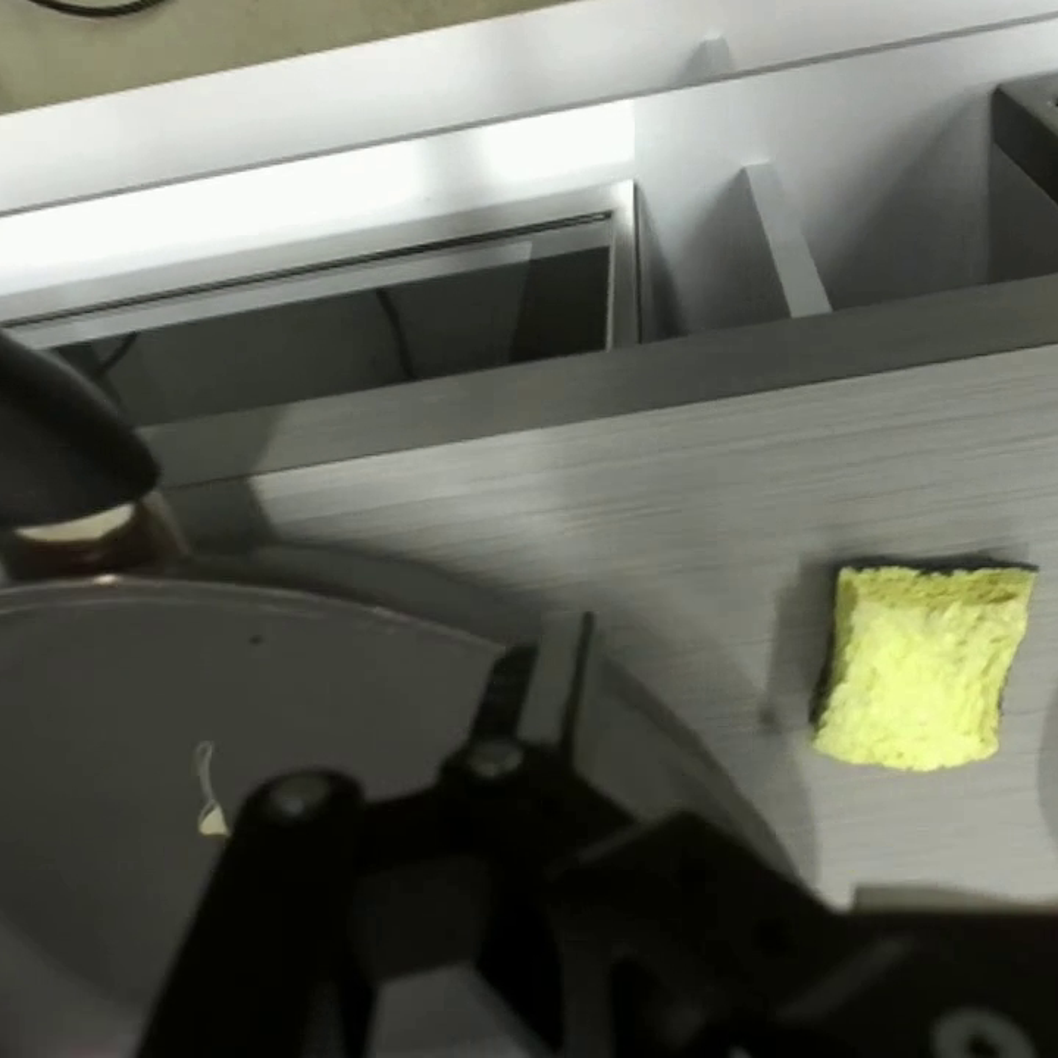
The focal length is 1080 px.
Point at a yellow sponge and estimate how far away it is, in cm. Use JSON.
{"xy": [925, 669], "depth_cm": 29.3}
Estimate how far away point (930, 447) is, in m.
0.27
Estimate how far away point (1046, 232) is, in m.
0.56
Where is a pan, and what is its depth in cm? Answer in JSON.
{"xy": [78, 733], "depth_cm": 32.0}
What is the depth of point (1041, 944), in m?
0.09
